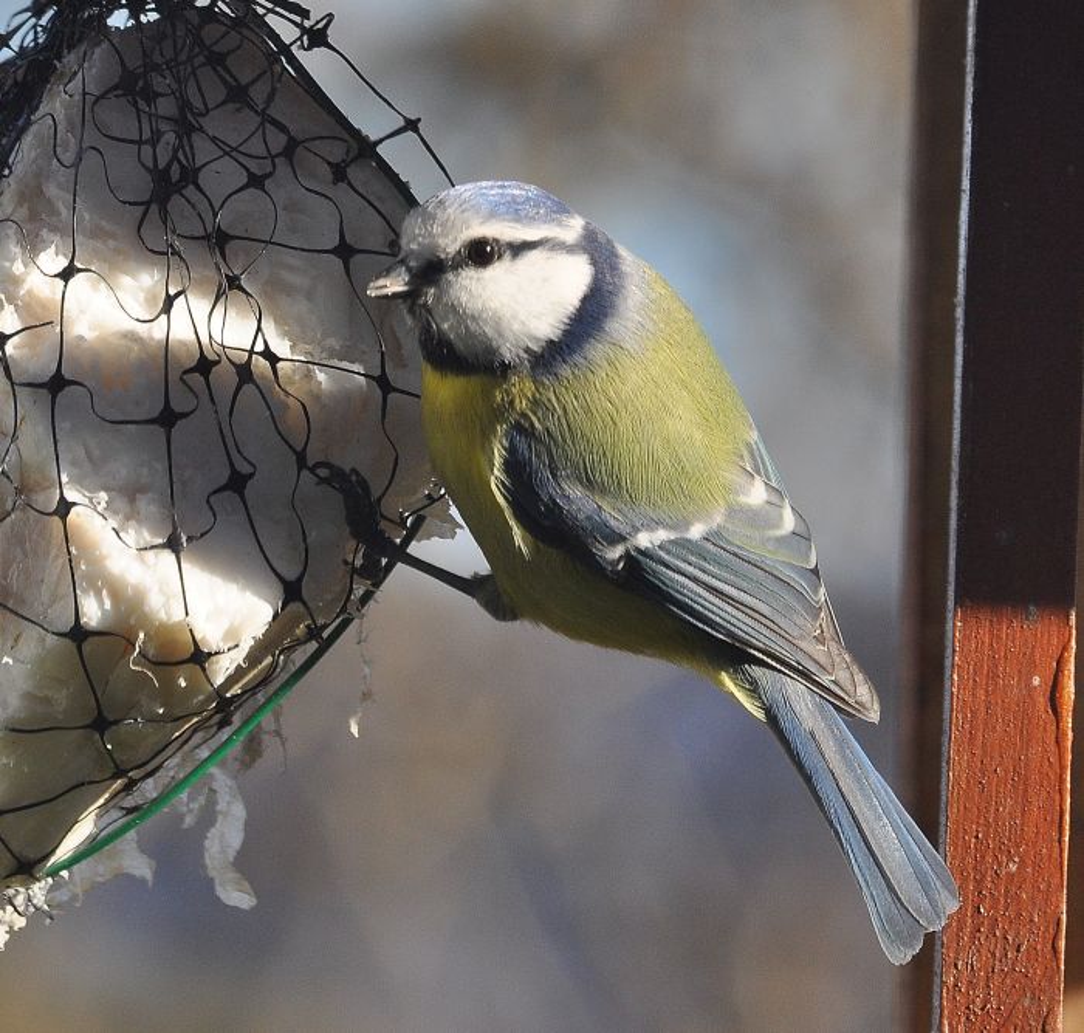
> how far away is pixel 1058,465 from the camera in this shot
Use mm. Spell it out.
two hundred fifty-four millimetres
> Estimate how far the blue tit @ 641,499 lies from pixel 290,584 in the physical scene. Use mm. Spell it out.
forty-seven millimetres
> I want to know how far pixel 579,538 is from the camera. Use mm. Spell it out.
two hundred sixty-two millimetres
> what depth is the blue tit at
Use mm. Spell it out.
two hundred sixty-three millimetres
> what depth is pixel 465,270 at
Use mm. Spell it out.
two hundred fifty-two millimetres
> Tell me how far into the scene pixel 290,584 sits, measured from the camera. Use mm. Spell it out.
two hundred forty-seven millimetres
